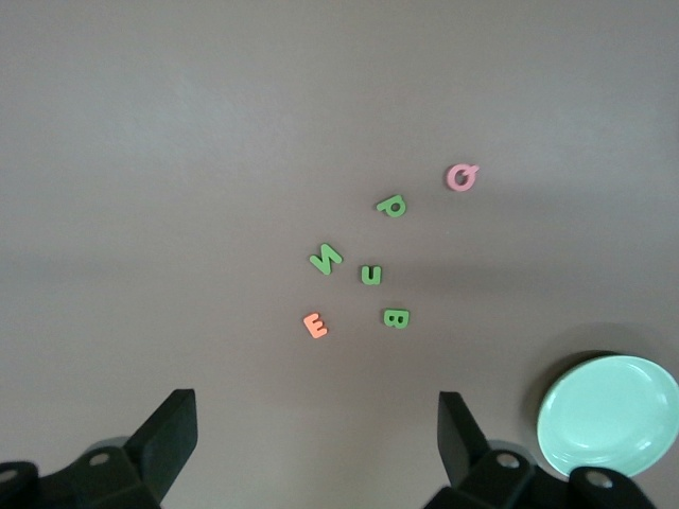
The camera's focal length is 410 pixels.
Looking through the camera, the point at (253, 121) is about 48.2 cm away.
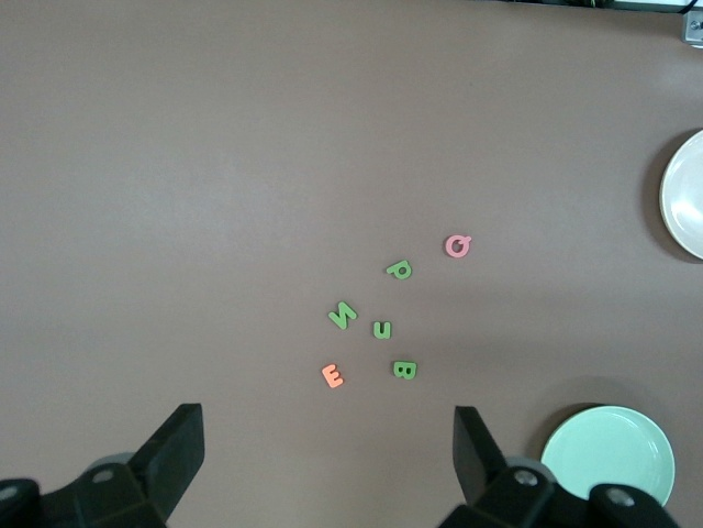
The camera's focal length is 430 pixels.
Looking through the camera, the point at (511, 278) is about 62.4 cm away.
